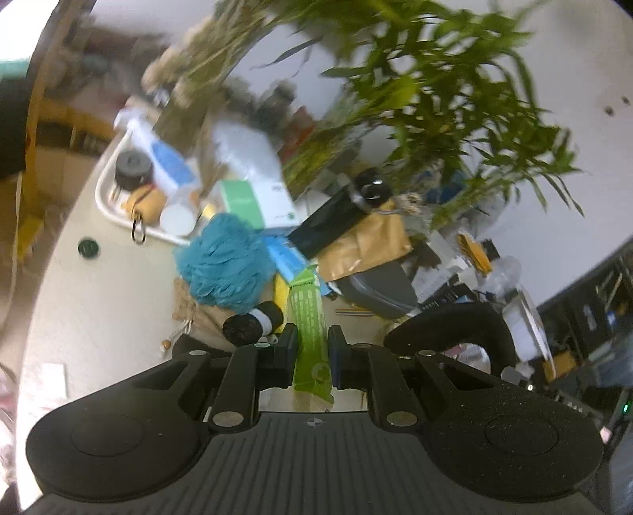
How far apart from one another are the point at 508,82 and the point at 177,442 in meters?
0.678

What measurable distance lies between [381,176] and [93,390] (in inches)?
18.87

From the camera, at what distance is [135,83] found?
497 millimetres

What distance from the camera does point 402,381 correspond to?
3.02 inches

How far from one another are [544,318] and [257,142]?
1407 millimetres

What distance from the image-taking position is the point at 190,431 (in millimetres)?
52

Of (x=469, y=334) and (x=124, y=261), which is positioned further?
(x=124, y=261)

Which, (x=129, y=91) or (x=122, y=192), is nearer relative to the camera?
(x=122, y=192)

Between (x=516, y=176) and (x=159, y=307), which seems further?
(x=516, y=176)

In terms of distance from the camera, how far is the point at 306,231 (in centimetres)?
50.3

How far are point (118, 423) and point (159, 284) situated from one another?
35.0 centimetres

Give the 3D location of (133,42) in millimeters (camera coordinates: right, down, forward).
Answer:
(-535, -661, 560)

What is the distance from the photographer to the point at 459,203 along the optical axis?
29.98 inches

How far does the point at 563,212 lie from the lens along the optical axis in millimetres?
1023

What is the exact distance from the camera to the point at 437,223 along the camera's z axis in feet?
2.622

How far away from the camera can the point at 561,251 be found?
3.344 ft

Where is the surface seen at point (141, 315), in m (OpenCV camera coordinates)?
(-0.216, 0.065, 0.320)
